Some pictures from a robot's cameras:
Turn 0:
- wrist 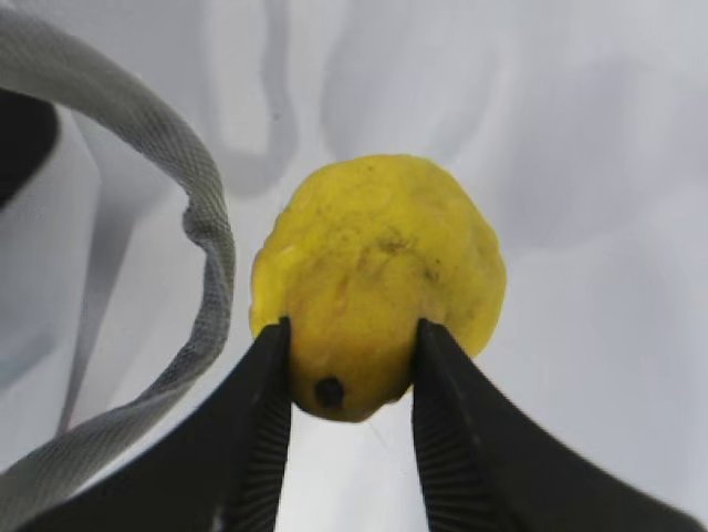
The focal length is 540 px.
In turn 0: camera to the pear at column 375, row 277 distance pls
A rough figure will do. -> 4 inches
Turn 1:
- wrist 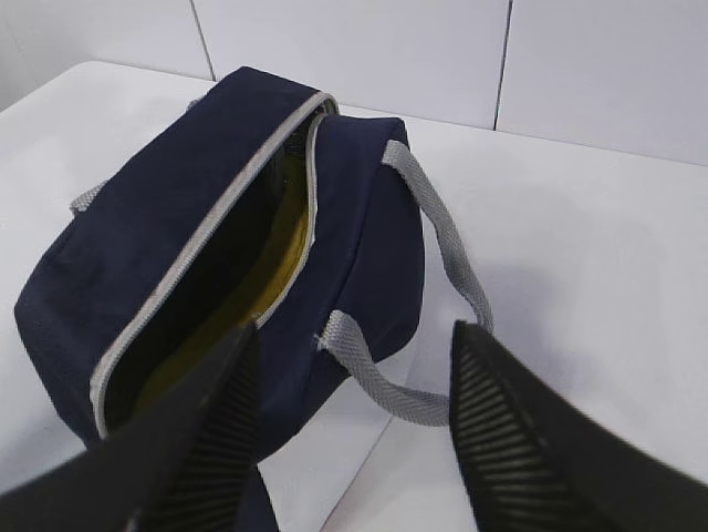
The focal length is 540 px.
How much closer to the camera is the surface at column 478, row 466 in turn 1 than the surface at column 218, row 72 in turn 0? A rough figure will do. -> 6 inches
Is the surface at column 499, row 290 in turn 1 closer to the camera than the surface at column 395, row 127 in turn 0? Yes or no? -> no
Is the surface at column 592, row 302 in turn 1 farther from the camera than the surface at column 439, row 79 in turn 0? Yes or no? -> yes
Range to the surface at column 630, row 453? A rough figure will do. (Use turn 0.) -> 10 inches
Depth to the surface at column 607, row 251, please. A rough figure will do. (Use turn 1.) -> 20 inches
